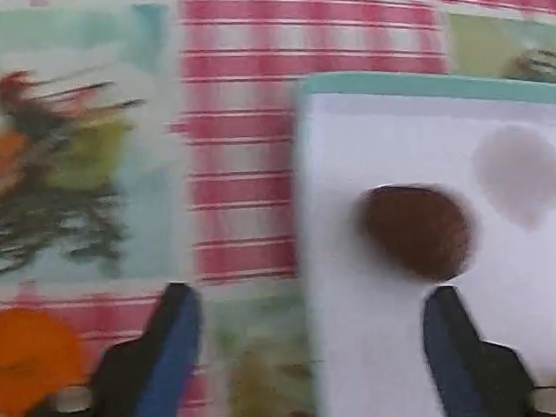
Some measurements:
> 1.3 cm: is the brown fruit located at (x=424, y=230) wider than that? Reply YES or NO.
YES
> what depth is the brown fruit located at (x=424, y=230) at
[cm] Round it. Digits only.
19
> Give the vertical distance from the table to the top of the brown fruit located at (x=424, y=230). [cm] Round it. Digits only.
3
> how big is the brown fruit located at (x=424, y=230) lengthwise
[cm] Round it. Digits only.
5
